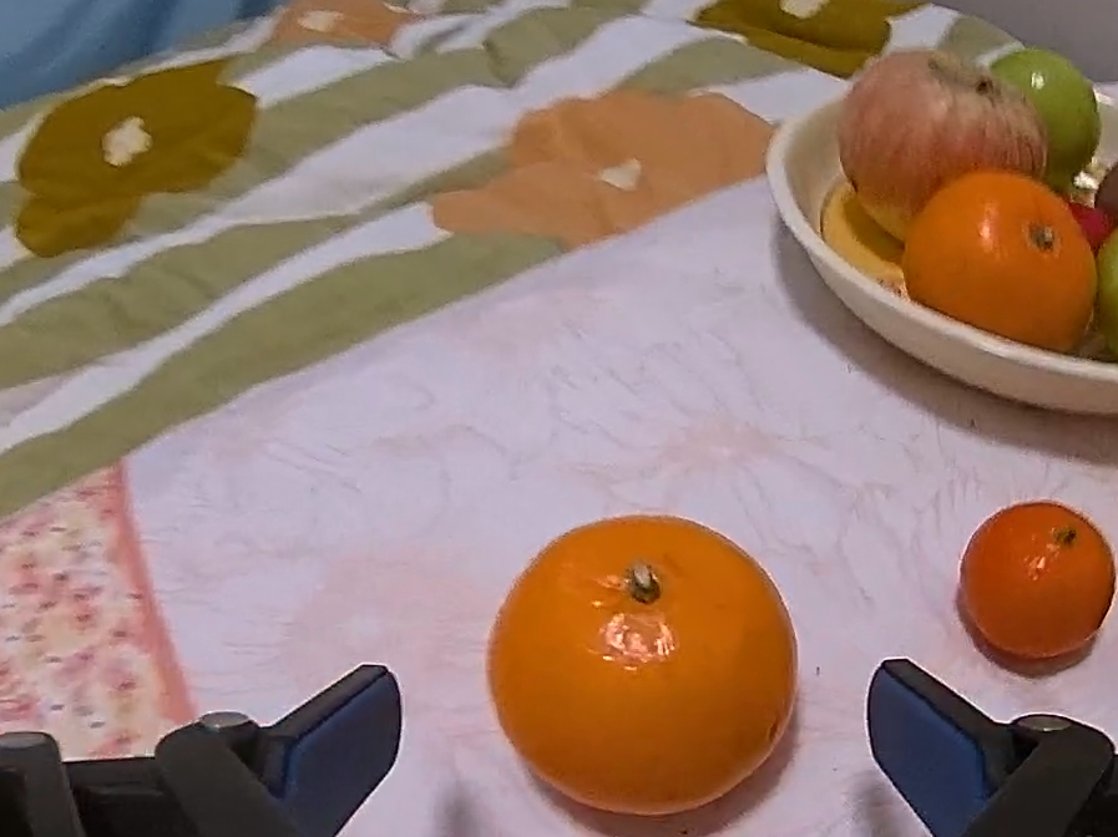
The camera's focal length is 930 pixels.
Input: Report the depth value at the large orange located at (640,664). In millimeters, please.
Output: About 162mm
Input: Tell me if the large orange located at (640,664) would slide into a 140mm opening without touching the sides. (yes/no)
Output: Yes
Input: When you look at this photo, can you tell me which of the two, the pink cloth located at (527,401) or the striped flowered quilt located at (217,202), is positioned farther away from the camera that took it?
Output: The striped flowered quilt
